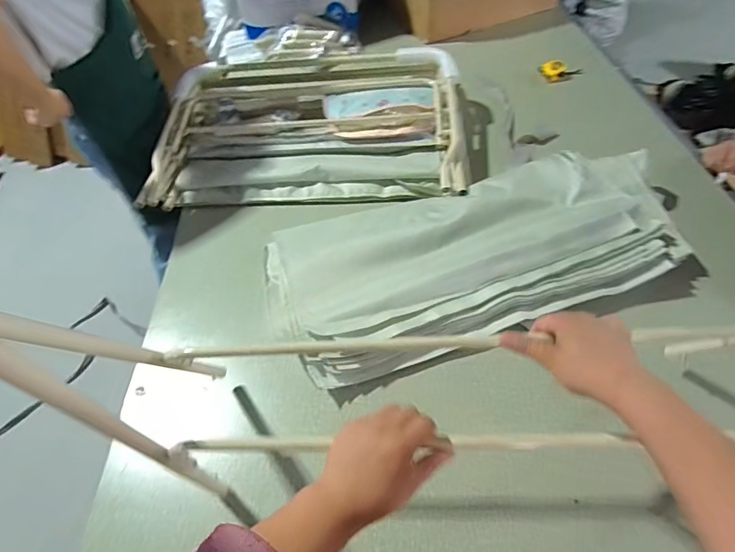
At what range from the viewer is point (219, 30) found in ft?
6.003

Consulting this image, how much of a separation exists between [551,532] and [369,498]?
1.123ft

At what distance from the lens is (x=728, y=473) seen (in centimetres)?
28.1

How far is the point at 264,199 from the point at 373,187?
0.859 feet

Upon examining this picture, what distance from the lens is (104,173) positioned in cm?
121.8

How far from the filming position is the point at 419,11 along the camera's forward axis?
1.461 metres

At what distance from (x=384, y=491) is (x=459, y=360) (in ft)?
1.248

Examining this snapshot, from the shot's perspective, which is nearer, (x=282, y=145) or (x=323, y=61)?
(x=282, y=145)

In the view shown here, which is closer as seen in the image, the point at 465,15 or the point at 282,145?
the point at 282,145

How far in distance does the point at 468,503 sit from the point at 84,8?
1233 mm

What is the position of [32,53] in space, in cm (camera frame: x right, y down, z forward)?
(-72.7, -48.4, 93.2)

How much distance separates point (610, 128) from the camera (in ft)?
3.677

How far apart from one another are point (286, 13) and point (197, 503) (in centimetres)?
156.7

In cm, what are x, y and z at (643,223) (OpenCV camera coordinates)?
(50.1, -9.6, 78.5)

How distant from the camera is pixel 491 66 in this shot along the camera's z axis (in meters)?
1.298

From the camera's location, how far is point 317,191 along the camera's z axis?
3.328 feet

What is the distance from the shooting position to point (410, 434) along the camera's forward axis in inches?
15.35

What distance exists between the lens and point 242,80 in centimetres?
141.4

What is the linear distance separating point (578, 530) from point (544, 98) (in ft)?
3.568

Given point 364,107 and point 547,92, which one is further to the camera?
point 547,92

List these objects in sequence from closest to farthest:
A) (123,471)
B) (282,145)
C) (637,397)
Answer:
(637,397) → (123,471) → (282,145)

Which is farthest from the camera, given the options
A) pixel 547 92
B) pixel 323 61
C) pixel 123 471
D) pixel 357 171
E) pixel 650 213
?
pixel 323 61

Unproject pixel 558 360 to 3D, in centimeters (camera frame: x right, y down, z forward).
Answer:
(18.0, 8.0, 41.1)
